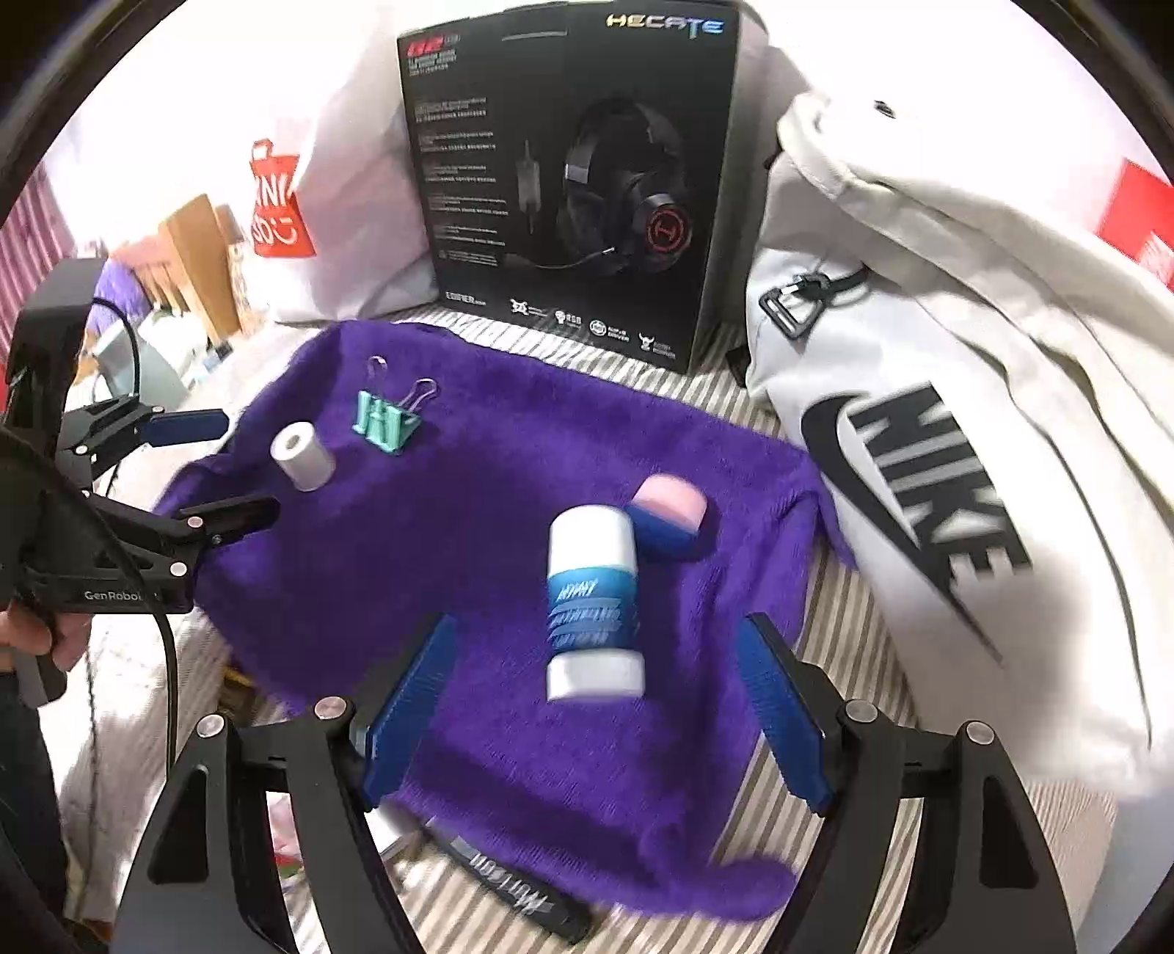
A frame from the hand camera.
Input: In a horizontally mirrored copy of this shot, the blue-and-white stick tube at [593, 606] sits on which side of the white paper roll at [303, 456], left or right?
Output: left
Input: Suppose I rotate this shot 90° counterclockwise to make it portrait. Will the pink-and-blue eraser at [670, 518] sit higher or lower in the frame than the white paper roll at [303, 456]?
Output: higher
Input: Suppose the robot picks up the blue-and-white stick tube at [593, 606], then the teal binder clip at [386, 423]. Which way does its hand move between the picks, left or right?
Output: left
